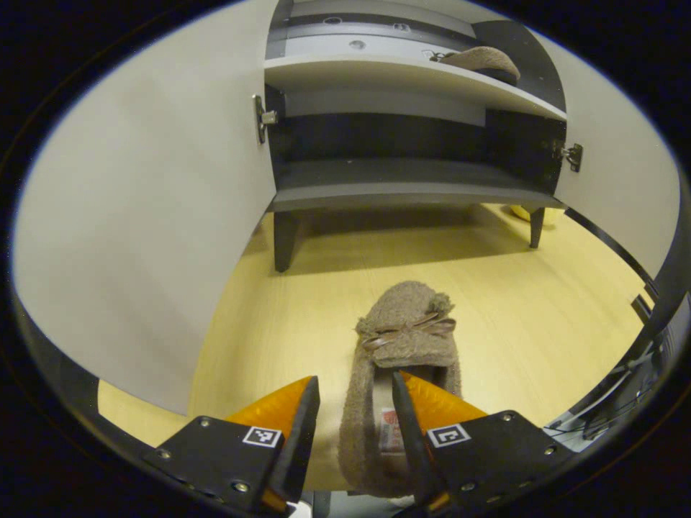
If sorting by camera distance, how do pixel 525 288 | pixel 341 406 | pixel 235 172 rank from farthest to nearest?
pixel 525 288, pixel 341 406, pixel 235 172

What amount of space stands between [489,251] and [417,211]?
17.4 cm

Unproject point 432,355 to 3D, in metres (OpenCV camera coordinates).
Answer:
(0.058, 0.073, 0.134)

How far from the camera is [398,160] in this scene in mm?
391

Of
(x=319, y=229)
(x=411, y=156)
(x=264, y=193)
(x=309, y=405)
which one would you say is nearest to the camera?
(x=309, y=405)

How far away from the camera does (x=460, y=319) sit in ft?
0.763

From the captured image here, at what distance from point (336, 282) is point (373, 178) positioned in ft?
0.530

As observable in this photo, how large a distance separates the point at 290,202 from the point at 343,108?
0.348 m

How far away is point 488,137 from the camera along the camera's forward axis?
1.420ft

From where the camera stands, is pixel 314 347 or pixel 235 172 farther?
pixel 314 347

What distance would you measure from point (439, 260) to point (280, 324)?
0.792ft

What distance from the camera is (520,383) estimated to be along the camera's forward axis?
0.152 meters

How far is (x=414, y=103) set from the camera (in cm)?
39.7

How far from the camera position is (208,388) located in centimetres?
17.0

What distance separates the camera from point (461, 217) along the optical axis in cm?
42.8

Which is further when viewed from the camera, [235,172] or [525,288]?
[525,288]

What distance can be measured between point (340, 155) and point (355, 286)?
34.3cm

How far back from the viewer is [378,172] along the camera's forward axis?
1.023ft

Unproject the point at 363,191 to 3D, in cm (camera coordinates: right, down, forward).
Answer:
(1.9, -8.3, 24.0)

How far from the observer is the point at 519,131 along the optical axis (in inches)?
12.47

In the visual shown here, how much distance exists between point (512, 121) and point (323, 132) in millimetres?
440

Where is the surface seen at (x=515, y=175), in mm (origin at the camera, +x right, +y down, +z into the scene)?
(371, -209, 371)

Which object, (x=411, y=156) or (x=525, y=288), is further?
(x=411, y=156)
